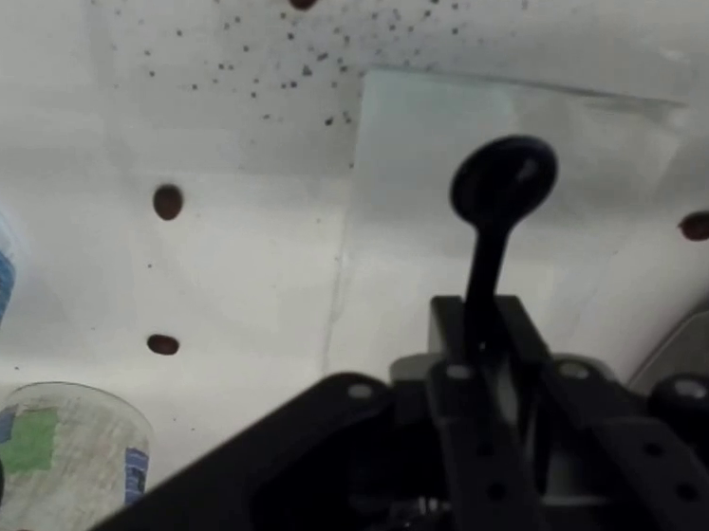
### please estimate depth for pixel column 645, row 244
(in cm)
Looks like 20 centimeters.

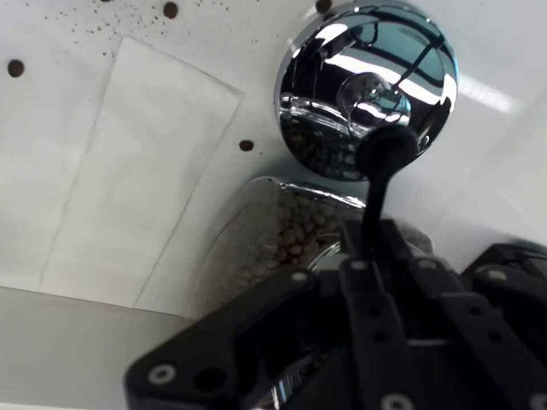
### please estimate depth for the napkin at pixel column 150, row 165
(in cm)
Looks like 31 centimeters.

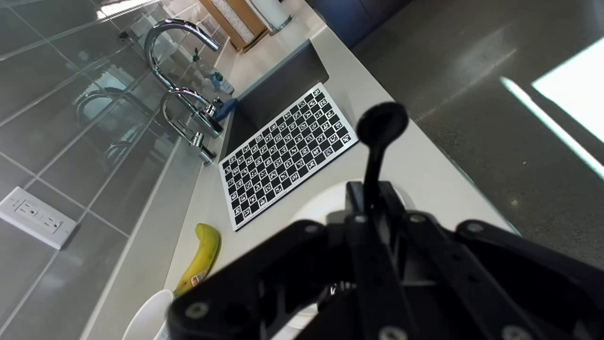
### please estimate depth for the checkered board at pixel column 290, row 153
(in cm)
Looks like 70 centimeters.

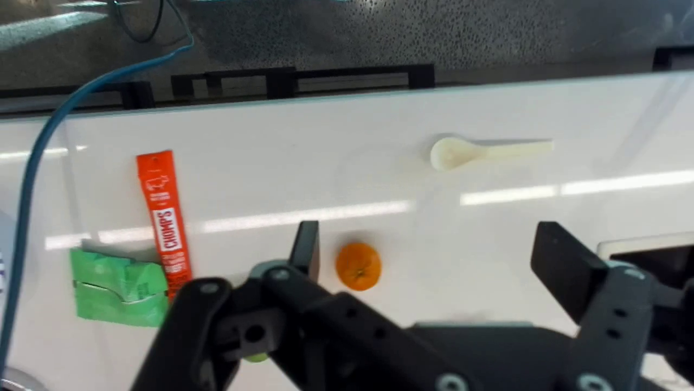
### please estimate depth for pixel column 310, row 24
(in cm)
Looks like 118 centimeters.

